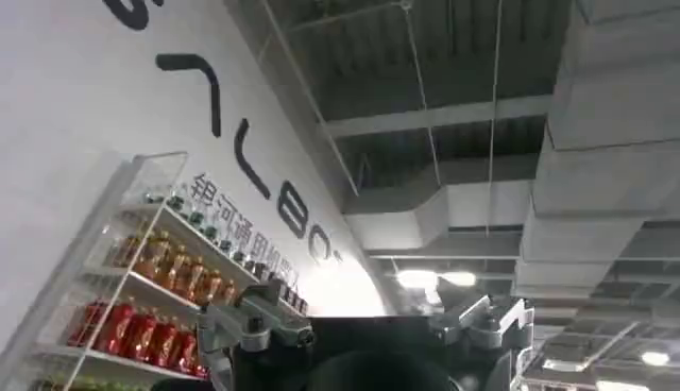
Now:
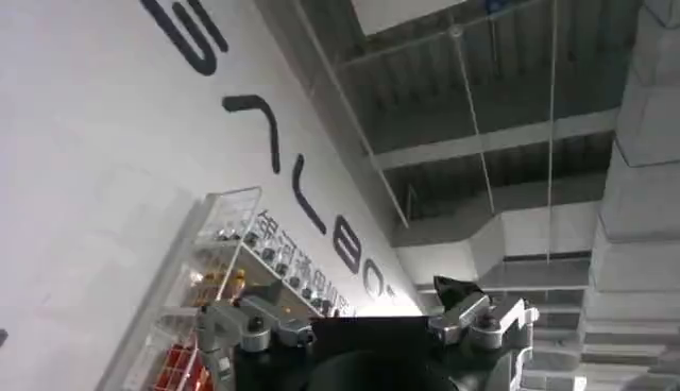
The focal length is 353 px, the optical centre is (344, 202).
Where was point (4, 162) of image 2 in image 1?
out of view
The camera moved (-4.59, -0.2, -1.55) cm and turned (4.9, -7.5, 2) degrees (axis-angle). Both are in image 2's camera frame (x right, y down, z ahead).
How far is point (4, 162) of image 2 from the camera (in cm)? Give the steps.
Same point in image 1: out of view, so can't triangulate
Estimated depth ~ 94.9 cm
